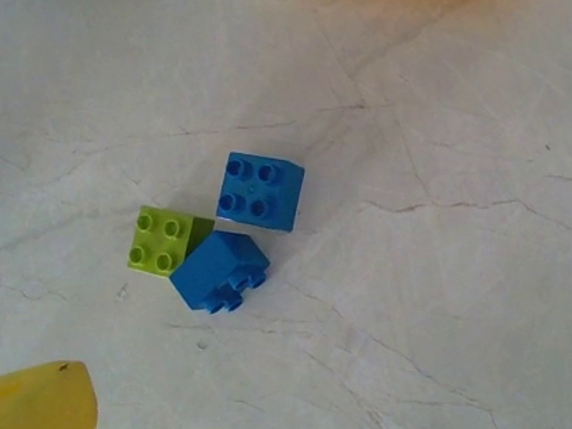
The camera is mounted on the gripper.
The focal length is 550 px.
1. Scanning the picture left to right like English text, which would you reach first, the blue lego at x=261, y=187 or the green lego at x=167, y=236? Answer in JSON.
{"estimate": "the green lego"}
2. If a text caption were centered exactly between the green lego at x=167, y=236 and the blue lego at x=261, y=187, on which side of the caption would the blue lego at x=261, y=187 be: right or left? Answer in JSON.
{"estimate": "right"}
